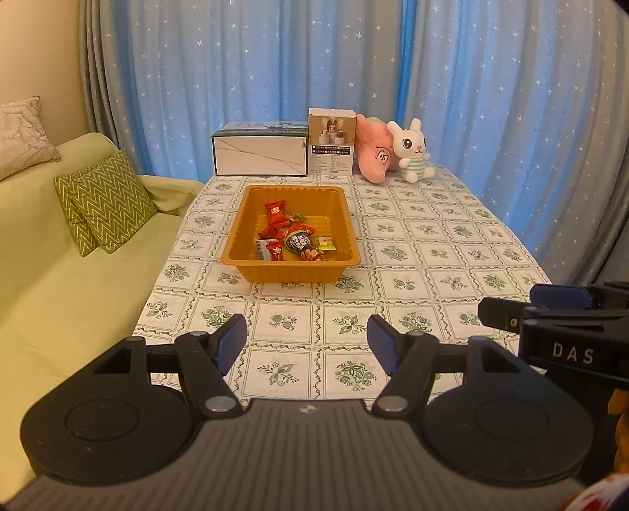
- the dark packet near (297,242) distance to camera: 53.7 centimeters
- the orange tray near (291,271) distance to camera: 45.6 centimeters
- the white bunny plush near (413,151) distance to camera: 77.7 centimeters
- the pink plush near (374,151) distance to camera: 81.4 centimeters
- point (418,388) distance to camera: 6.5 centimeters
- the small carton near (331,143) distance to camera: 79.7 centimeters
- the white box near (259,151) distance from viewpoint: 79.1 centimeters
